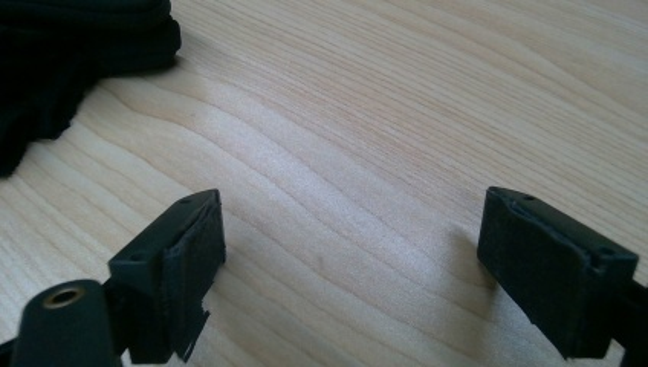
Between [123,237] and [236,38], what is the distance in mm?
97

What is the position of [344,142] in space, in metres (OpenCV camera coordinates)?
(0.008, -0.015, 0.123)

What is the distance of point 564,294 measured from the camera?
0.063m

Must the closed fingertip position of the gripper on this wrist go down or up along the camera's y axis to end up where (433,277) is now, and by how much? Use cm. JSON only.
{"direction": "down", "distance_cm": 2.2}

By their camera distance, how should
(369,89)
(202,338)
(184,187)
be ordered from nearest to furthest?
1. (202,338)
2. (184,187)
3. (369,89)

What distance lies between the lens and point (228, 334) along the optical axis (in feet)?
0.302

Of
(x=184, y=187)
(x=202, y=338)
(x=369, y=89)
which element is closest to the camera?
(x=202, y=338)

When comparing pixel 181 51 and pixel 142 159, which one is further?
pixel 181 51

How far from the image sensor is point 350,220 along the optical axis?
108mm

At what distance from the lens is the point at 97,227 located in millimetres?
106

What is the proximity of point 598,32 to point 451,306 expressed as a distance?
0.501 feet

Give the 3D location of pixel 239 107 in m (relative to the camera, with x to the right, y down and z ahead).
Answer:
(-0.033, -0.030, 0.131)

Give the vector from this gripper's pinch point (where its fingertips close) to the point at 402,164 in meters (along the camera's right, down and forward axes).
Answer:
(0.020, -0.013, 0.007)

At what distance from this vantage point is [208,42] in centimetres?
14.9

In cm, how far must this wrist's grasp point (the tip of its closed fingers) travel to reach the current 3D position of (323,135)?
2.9

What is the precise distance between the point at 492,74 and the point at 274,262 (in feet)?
0.391

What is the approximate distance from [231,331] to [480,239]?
78 millimetres

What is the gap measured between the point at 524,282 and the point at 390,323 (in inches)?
1.48

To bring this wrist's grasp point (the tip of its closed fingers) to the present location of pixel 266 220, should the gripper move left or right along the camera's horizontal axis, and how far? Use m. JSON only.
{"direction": "left", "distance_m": 0.027}

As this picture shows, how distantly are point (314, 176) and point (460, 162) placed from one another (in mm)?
53

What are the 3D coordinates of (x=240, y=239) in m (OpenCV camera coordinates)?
(-0.026, 0.018, 0.105)

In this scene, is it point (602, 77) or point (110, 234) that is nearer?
point (110, 234)

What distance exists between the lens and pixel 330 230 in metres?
0.107

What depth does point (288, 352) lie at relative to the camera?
9.0 centimetres

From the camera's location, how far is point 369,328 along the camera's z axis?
0.093 meters

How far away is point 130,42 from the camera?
128 mm

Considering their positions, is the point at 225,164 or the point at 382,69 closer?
the point at 225,164
